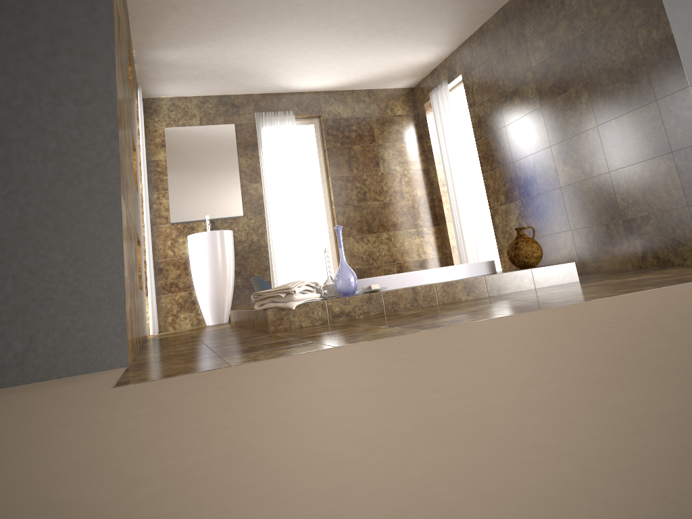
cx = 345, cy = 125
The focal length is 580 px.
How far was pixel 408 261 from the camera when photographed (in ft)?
22.3

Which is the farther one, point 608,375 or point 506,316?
point 506,316

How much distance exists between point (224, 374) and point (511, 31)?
4508 mm

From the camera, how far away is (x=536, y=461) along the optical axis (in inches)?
21.8

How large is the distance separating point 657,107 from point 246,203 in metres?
4.21

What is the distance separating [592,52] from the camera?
4.43 meters

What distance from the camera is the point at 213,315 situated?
572cm

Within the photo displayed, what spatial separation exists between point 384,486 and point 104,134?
7.62ft

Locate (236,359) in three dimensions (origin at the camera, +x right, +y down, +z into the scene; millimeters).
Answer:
(-370, 789, 1970)

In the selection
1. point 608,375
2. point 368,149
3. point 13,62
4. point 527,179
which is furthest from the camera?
point 368,149

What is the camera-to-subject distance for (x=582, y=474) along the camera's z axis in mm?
506

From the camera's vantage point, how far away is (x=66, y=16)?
268 cm

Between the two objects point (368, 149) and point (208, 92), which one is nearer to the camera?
point (208, 92)

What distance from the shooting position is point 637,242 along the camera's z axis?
4.12 m

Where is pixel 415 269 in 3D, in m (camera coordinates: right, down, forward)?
(0.82, 1.69, 6.81)

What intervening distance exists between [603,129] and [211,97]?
4.20 meters

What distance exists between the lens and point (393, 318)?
9.25 feet

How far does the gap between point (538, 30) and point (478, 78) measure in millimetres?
1082

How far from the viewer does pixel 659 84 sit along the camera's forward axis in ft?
12.7

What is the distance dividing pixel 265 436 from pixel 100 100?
2.12 metres

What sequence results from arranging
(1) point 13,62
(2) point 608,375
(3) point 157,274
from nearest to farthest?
1. (2) point 608,375
2. (1) point 13,62
3. (3) point 157,274

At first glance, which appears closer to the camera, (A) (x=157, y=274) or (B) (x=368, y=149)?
(A) (x=157, y=274)

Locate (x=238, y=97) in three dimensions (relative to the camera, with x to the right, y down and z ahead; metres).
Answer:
(-1.26, -0.32, 6.81)
